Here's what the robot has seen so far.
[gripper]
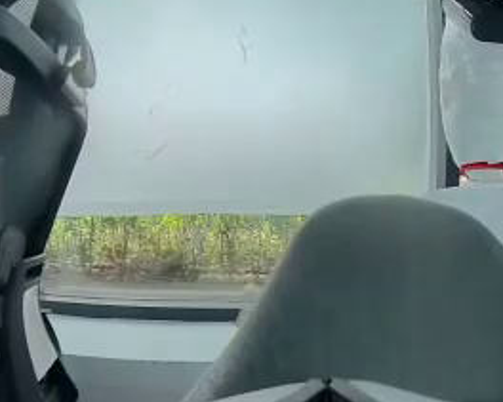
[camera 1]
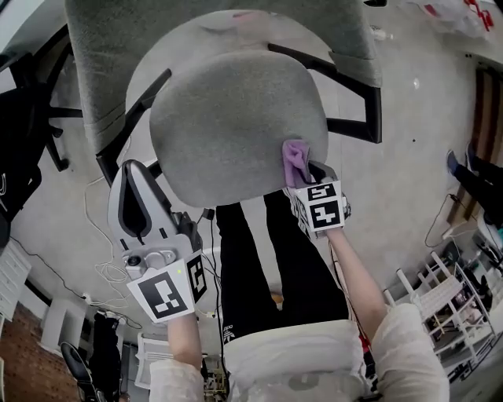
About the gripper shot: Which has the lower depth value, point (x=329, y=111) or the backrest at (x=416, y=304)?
the backrest at (x=416, y=304)
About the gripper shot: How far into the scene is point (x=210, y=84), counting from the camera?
Somewhere near 1053mm.
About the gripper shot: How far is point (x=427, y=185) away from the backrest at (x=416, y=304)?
Just about 946mm.
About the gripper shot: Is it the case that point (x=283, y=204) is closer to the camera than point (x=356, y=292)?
No
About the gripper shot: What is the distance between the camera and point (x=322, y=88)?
Approximately 1043mm.
